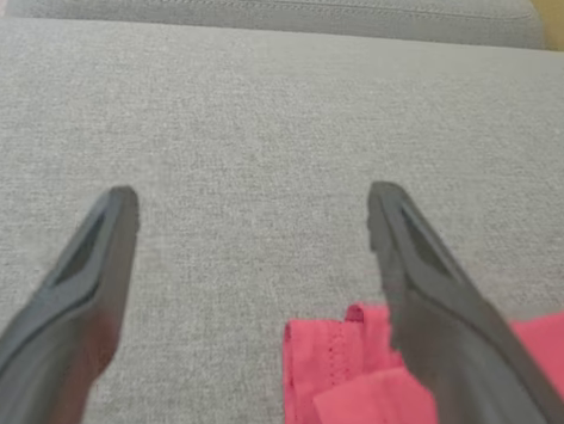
- nearer the camera? point (x=379, y=417) or point (x=250, y=173)
a) point (x=250, y=173) b) point (x=379, y=417)
- b)
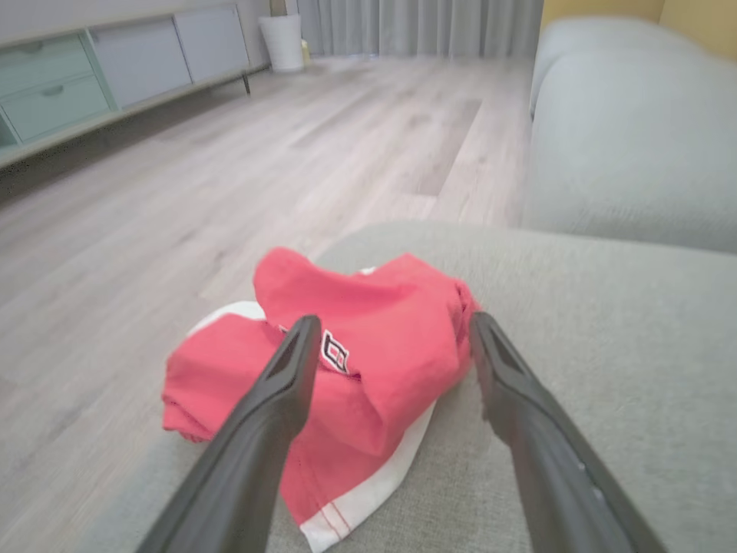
- nearer the camera? point (x=64, y=114) or point (x=695, y=500)
a) point (x=64, y=114) b) point (x=695, y=500)
- b)
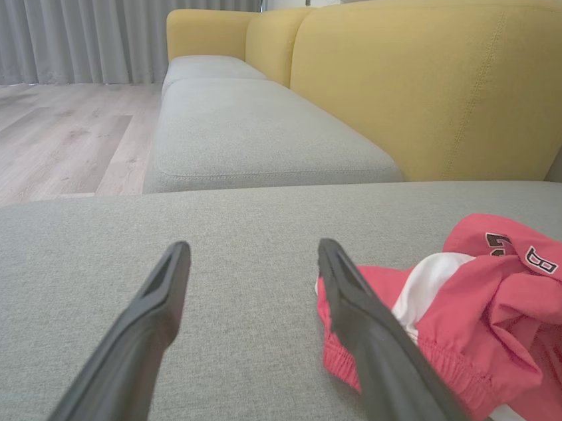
- nearer the camera? point (x=449, y=198) or point (x=477, y=166)
a) point (x=449, y=198) b) point (x=477, y=166)
- a)
